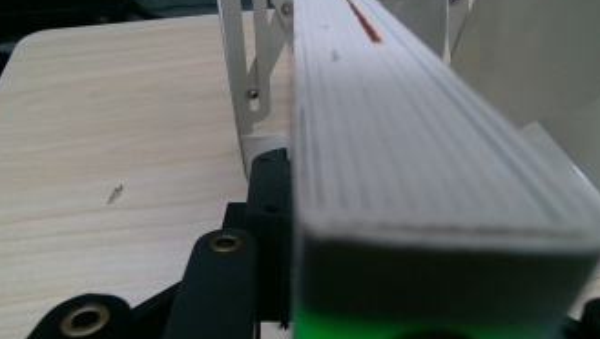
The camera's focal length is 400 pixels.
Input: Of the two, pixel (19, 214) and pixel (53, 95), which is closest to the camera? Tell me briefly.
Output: Out of pixel (19, 214) and pixel (53, 95), closest to the camera is pixel (19, 214).
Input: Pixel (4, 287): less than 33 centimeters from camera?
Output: Yes.
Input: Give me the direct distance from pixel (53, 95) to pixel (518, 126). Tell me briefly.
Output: The estimated distance from pixel (518, 126) to pixel (53, 95) is 32.6 centimeters.
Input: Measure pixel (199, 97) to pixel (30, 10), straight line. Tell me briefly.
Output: Between pixel (199, 97) and pixel (30, 10), the distance is 118.6 centimeters.
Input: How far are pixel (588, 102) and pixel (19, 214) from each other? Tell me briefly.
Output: The 3D distance between pixel (588, 102) and pixel (19, 214) comes to 30.5 centimeters.
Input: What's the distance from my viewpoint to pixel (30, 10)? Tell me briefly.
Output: From the lens, pixel (30, 10) is about 114.0 centimeters away.
